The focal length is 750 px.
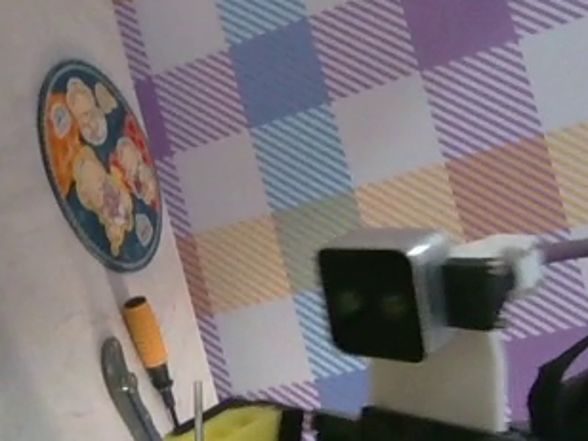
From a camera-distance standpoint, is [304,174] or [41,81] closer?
[41,81]

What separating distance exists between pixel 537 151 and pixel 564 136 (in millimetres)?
25

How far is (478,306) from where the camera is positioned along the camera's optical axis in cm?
24.8

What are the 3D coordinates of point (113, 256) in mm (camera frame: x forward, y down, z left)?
(583, 29, 143)

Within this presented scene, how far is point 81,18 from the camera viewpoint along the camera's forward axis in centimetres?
64.5

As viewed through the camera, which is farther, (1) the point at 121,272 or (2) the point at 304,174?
(2) the point at 304,174

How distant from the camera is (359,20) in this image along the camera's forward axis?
29.36 inches

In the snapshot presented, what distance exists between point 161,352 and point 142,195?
0.152 m

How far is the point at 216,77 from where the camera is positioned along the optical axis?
0.783 meters

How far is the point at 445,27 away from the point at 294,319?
1.024 feet

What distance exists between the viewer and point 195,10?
2.587ft

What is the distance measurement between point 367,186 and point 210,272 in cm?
18.5

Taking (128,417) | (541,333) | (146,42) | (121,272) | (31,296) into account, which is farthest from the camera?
(146,42)

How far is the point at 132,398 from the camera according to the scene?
54.9 centimetres

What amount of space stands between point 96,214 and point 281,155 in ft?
0.804

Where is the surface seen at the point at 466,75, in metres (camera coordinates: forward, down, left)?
(0.721, -0.132, -0.155)

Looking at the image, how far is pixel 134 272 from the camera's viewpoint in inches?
24.09

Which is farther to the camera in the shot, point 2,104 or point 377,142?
point 377,142

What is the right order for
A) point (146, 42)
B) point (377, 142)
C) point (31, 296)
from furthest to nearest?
point (146, 42) → point (377, 142) → point (31, 296)

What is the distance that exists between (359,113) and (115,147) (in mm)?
244

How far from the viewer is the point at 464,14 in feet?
2.367

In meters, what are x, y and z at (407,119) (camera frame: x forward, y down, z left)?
(0.735, -0.095, -0.105)

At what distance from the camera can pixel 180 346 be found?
0.661 metres
